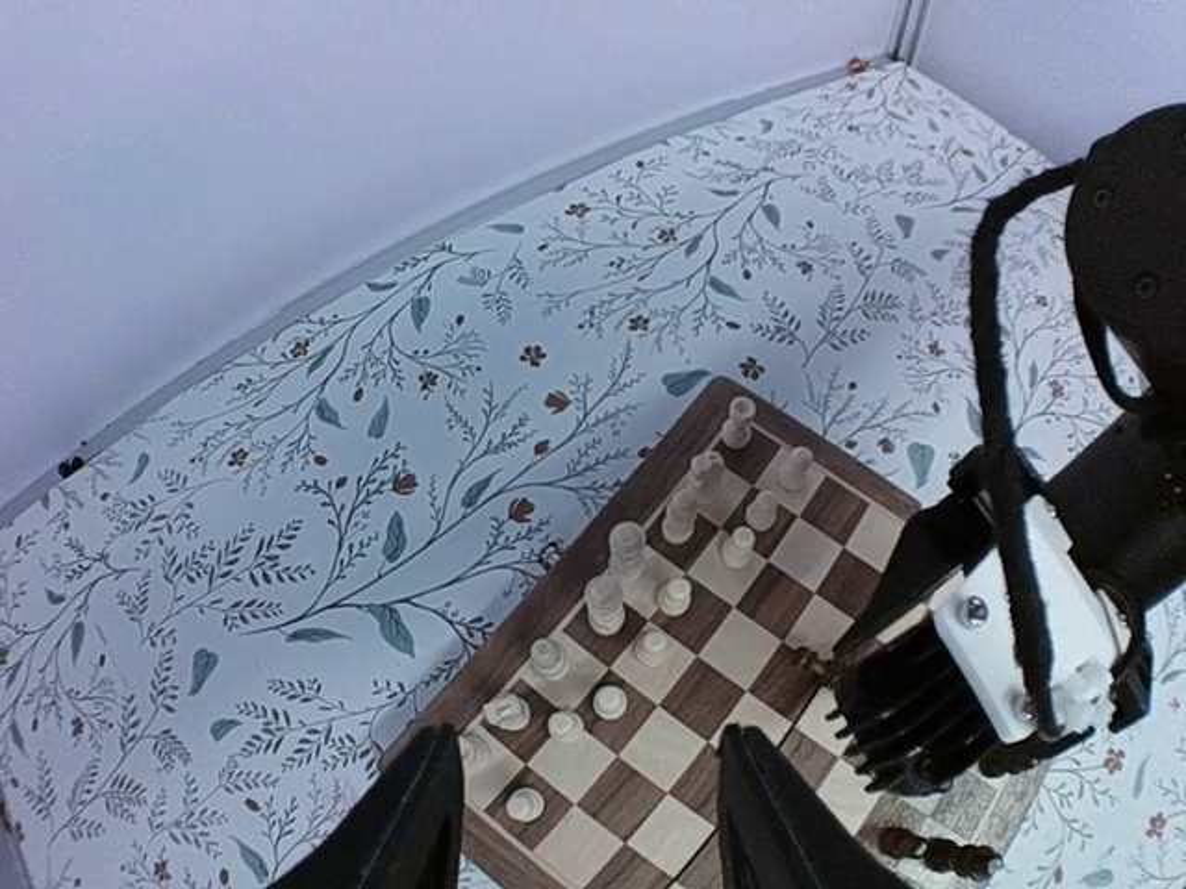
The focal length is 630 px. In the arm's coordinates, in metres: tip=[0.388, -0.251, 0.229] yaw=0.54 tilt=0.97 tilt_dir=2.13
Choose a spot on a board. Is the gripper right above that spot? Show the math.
Board: at (627, 819)
Going straight down, the gripper lands at: (606, 762)
Error right in the picture ≈ 0.010 m
Error up in the picture ≈ -0.027 m
Picture right, in the arm's axes = (cos(yaw), sin(yaw)) = (cos(0.54), sin(0.54)) = (0.858, 0.514)
Picture up, in the arm's axes = (-sin(yaw), cos(yaw)) = (-0.514, 0.858)
Move = error right * picture right + error up * picture up = 0.010 * (0.858, 0.514) + (-0.027) * (-0.514, 0.858) = (0.022, -0.018) m
Target = tip + move = (0.388, -0.251) + (0.022, -0.018) = (0.410, -0.269) m
Distance to move = sqrt(0.022^2 + (-0.018)^2) = 0.028 m
Lined up (within 0.02 m)? 0.028 >= 0.02, so no
